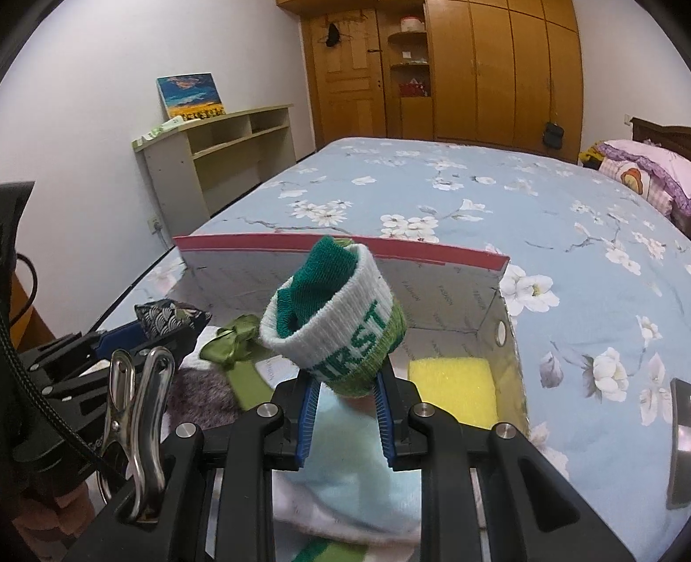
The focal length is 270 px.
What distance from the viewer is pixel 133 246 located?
3.656 ft

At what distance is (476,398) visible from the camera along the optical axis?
146 mm

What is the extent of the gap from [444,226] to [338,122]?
10.392 ft

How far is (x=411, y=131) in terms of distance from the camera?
2443 mm

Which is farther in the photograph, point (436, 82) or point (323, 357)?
point (436, 82)

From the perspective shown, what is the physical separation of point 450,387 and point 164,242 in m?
1.64

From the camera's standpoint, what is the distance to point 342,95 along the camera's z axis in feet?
8.81

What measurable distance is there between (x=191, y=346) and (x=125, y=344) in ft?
0.16

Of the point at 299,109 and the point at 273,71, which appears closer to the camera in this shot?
the point at 273,71

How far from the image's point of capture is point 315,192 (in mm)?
535

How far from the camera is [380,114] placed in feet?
8.88

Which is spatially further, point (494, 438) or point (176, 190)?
point (176, 190)

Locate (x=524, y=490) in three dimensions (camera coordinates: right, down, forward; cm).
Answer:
(4.2, 4.9, 3.9)

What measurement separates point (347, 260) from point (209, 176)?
1836 mm

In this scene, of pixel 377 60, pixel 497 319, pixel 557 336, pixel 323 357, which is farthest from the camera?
pixel 377 60

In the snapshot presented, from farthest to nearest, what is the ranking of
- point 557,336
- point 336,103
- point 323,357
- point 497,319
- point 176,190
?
point 336,103
point 176,190
point 557,336
point 497,319
point 323,357

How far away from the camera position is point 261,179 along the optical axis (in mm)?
2143

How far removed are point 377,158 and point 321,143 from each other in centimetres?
278.3

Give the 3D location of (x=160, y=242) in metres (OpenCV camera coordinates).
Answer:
(-1.064, -0.229, 1.285)

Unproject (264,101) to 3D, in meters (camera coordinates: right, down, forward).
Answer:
(-0.740, -1.642, 2.009)

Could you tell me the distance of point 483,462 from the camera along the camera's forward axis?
58mm

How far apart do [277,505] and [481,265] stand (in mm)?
203

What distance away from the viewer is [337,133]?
119.03 inches
